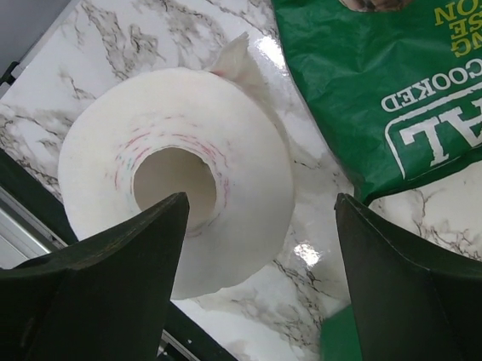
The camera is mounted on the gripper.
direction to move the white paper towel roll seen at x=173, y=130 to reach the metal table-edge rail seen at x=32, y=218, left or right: left
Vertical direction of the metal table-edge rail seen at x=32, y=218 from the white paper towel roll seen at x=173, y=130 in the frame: down
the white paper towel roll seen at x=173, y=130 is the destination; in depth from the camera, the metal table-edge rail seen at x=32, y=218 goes closer
